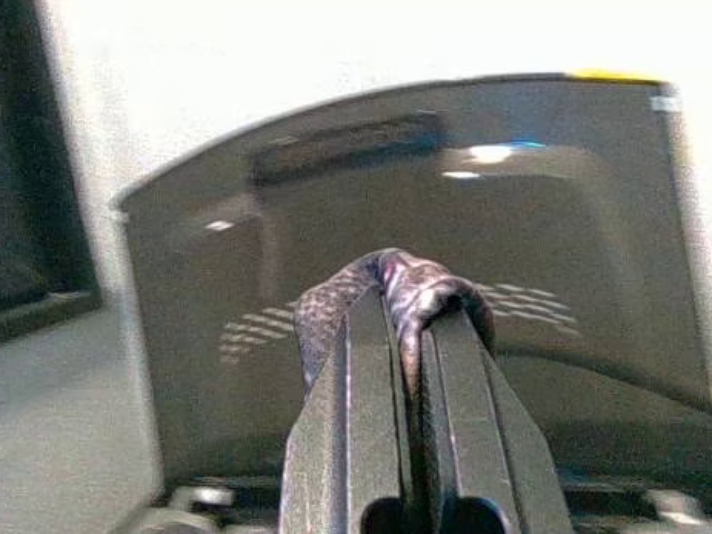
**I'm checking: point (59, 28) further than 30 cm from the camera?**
Yes.

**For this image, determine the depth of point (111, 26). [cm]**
67.8 cm.

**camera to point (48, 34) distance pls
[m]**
0.707 m.

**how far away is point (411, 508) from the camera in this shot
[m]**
0.072 m.

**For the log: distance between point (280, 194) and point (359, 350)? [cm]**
38.0 cm.

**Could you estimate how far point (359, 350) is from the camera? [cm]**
8.6 cm.

